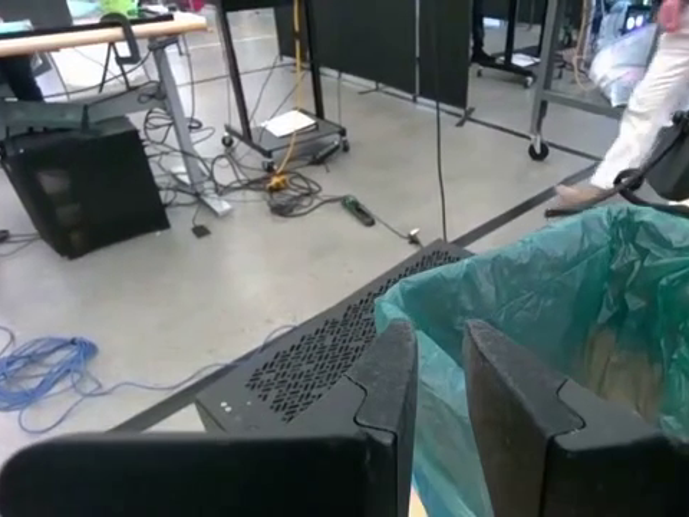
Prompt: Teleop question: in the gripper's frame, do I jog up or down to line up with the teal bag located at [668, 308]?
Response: Down

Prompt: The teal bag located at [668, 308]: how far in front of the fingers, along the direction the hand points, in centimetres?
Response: 14.5 cm

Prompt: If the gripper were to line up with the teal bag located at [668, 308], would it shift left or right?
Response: Right

